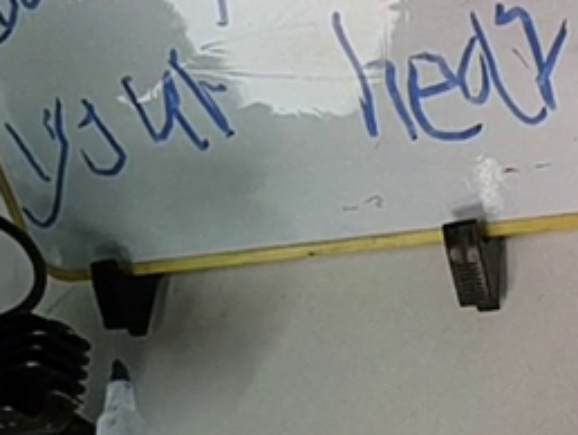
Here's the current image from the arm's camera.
- Along the viewing direction, how far away is the point at (558, 124)?
- 25.7 cm.
- How far does the point at (231, 5) sit from the point at (377, 218)?
- 9.5 cm.
- How much distance separates the camera from the point at (77, 90)?
- 30.3 cm.
- distance camera the point at (193, 3)
- 27.3 cm.
- Could you tell me how far apart the point at (104, 45) and the point at (193, 3) really are?
- 4.3 cm.
